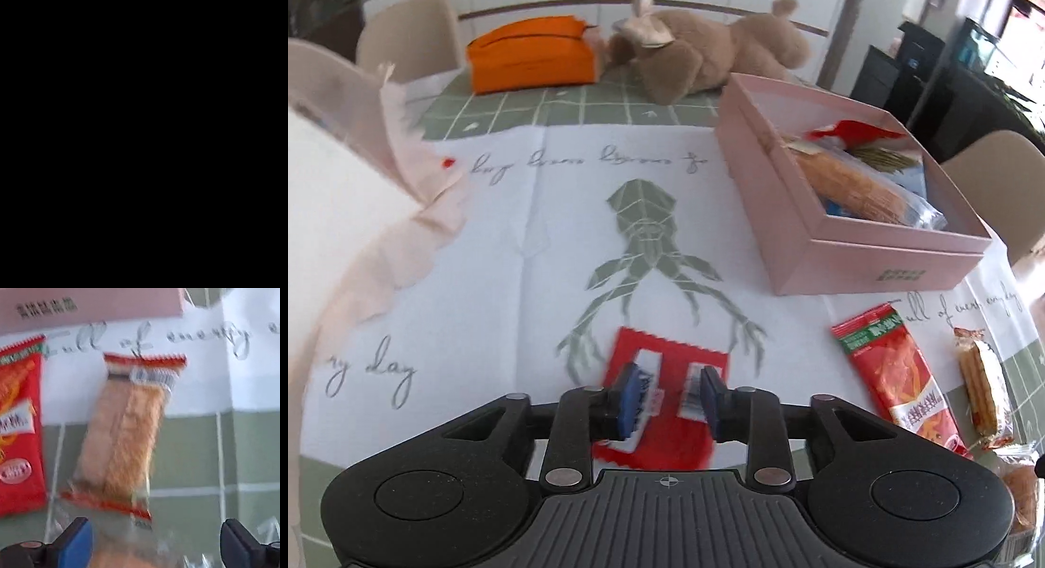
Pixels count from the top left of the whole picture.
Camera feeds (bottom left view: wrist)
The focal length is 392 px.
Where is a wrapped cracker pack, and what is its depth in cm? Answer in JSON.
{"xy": [124, 433], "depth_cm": 21.7}
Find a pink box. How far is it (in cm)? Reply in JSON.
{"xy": [66, 291], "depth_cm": 25.9}
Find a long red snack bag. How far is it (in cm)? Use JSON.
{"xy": [5, 433], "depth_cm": 24.2}
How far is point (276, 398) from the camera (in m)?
0.229
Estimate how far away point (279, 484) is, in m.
0.202
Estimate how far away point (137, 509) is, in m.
0.206
